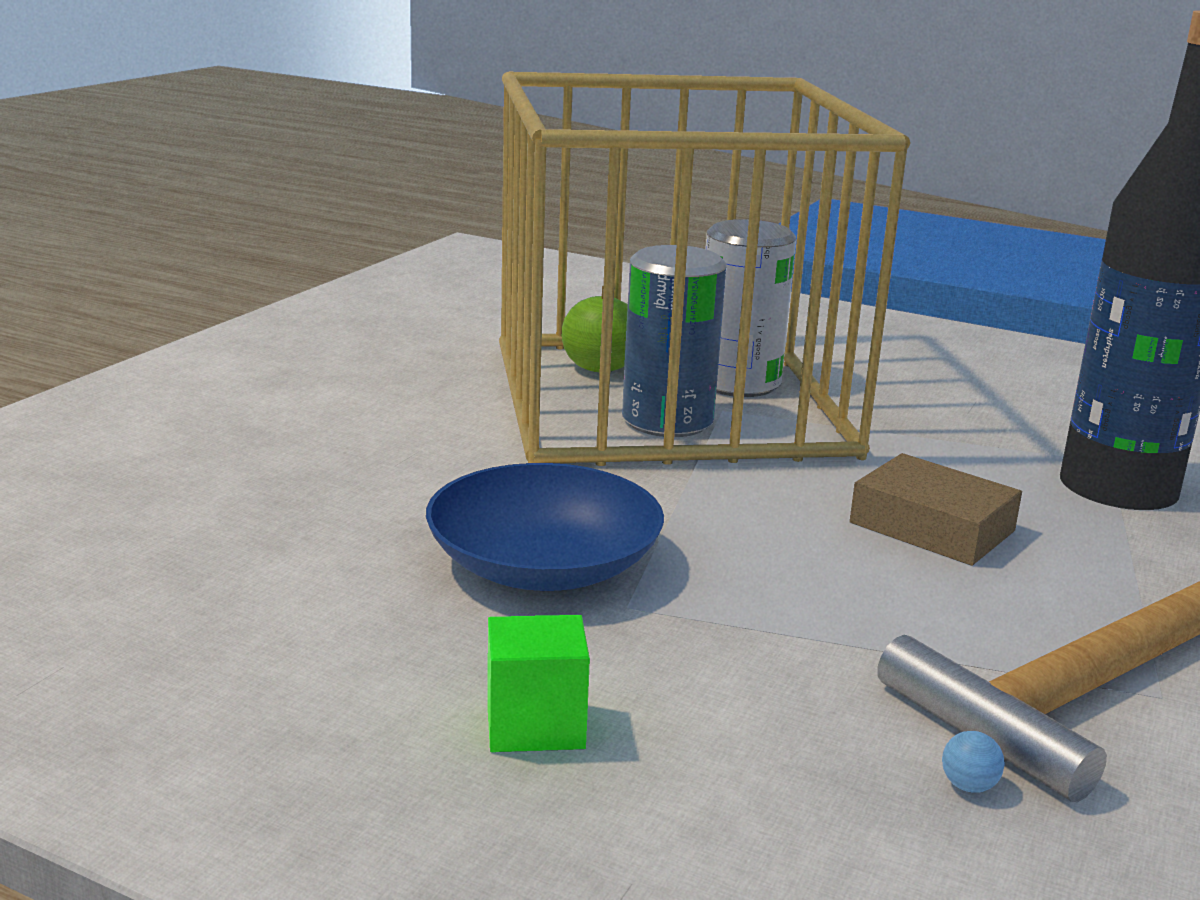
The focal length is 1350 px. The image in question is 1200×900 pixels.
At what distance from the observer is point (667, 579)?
2.477 ft

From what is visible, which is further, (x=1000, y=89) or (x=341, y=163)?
(x=341, y=163)

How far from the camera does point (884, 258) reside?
2.833 feet

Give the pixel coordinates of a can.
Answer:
(763, 304)

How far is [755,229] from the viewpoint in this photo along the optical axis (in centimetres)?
84.2

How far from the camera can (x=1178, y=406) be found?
2.746ft

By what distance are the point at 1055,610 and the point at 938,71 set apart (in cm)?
398.8

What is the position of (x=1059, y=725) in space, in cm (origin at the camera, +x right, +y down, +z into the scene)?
(20.3, 12.2, 59.5)

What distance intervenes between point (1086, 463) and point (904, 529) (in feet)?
0.50

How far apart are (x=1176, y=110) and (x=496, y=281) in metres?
0.65

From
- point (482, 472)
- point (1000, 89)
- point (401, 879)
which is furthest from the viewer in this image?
point (1000, 89)

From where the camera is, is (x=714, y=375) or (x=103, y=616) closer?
(x=103, y=616)

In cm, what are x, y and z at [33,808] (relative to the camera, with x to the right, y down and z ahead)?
(-23.4, 14.8, 55.6)

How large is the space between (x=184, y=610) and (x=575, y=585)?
205 mm

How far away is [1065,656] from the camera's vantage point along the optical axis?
0.65 m

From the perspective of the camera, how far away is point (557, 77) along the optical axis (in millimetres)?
1012

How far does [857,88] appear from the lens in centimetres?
461.9

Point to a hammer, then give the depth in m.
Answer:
(1041,689), 0.630 m

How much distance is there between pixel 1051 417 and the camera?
100.8 cm
